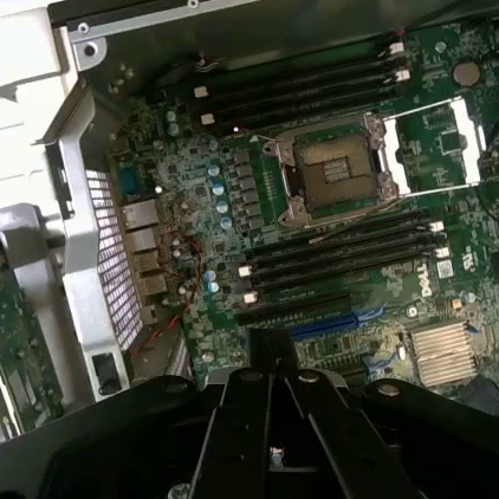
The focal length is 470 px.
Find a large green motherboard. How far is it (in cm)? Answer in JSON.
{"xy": [283, 229], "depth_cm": 35.7}
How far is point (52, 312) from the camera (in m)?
0.38
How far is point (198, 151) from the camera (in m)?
0.35
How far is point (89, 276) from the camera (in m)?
0.21
